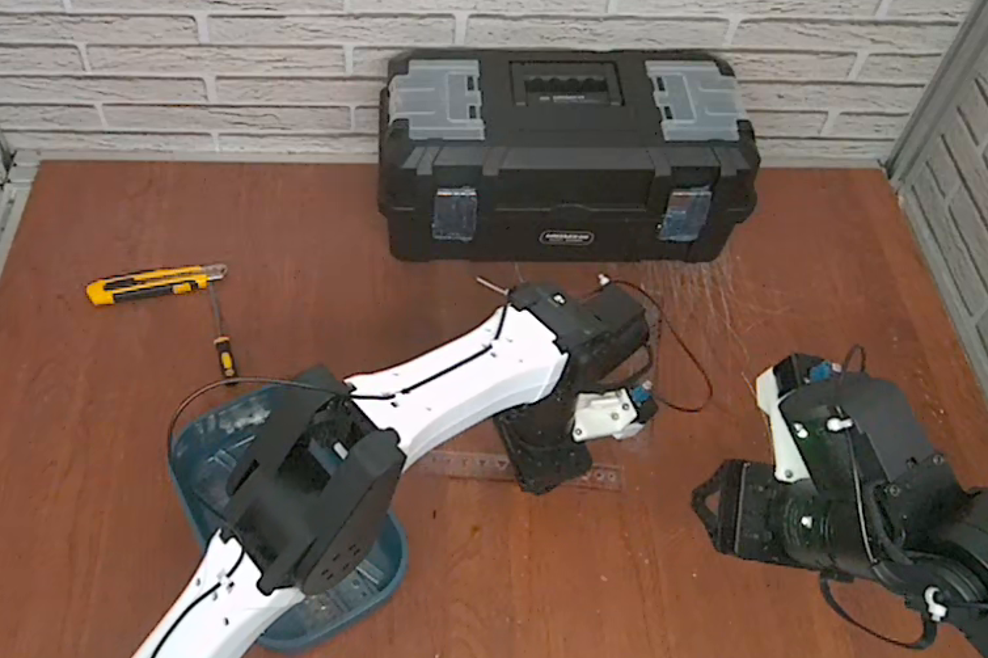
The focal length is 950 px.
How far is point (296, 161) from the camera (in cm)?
125.0
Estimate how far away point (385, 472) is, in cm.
57.7
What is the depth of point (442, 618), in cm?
87.3
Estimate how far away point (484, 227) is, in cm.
104.7
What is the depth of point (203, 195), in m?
1.20
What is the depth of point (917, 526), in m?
0.53
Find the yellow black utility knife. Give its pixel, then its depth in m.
(161, 279), 1.107 m
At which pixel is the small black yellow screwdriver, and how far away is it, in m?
(228, 362), 1.022 m
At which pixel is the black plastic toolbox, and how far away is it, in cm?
(553, 154), 99.5 cm
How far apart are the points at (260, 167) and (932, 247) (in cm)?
87.0
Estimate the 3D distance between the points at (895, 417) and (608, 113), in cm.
55.7
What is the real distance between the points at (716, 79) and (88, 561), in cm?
83.4
